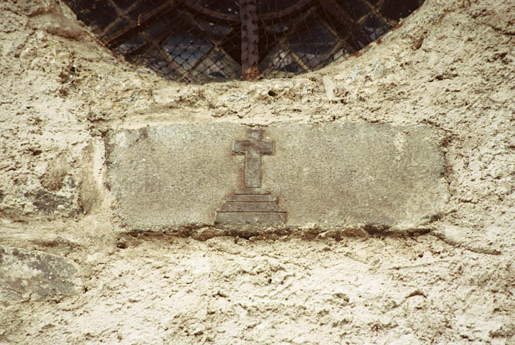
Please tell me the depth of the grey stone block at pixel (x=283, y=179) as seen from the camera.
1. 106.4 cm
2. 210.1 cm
1. 106.4 cm
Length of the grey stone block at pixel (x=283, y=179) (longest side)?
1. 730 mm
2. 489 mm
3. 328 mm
1. 730 mm
